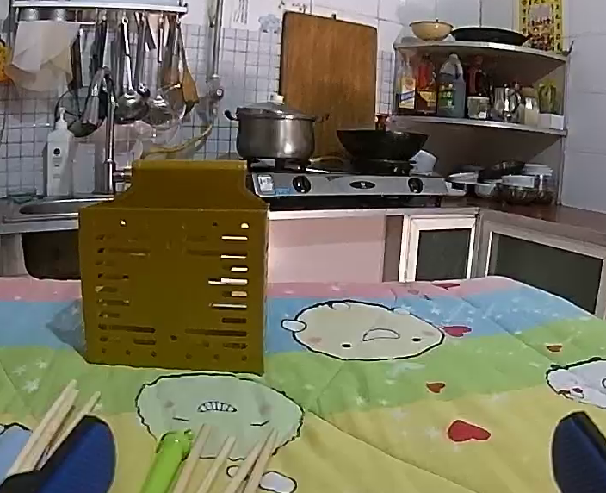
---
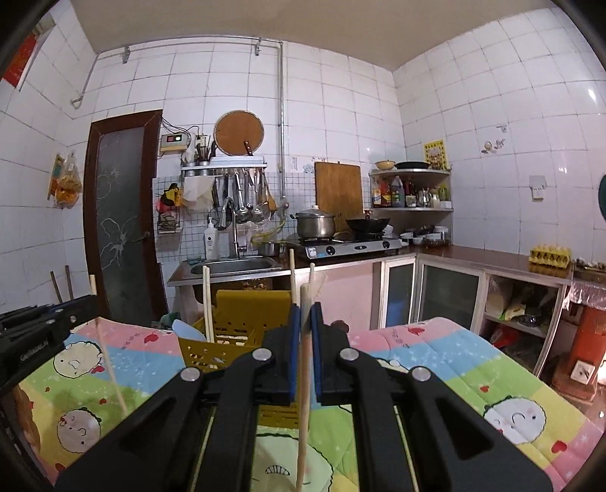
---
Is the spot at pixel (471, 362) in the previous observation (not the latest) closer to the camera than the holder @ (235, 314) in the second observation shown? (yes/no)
no
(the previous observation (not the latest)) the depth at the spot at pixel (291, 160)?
approximately 1.59m
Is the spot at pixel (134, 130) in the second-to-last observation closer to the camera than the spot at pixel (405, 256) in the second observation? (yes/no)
no
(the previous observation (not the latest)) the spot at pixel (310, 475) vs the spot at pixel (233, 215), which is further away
the spot at pixel (233, 215)
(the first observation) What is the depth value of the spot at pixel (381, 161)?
approximately 1.74m
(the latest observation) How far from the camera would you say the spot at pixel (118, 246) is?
approximately 1.30m
